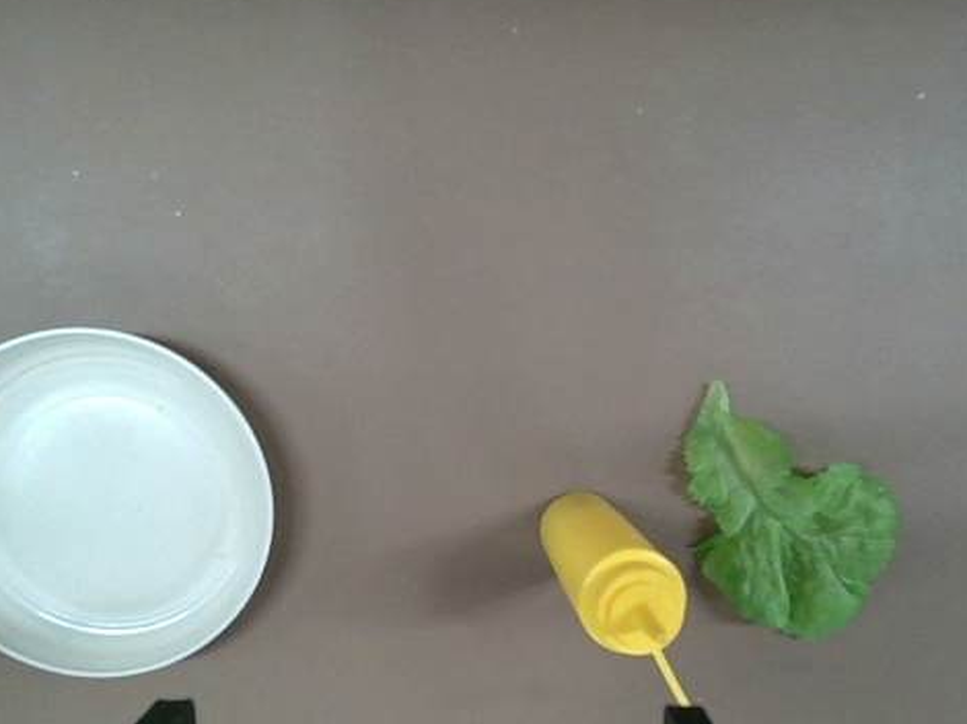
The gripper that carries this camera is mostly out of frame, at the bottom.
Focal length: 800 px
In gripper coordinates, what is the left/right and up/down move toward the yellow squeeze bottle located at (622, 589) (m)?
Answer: 0.069 metres to the right, 0.026 metres down
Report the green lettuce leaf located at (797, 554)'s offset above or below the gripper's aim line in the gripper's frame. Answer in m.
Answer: 0.050 metres down
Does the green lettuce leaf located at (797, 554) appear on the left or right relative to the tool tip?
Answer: right
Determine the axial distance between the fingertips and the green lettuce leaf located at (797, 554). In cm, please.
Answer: 31.2 centimetres
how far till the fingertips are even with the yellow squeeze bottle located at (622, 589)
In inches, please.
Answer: 6.7 inches
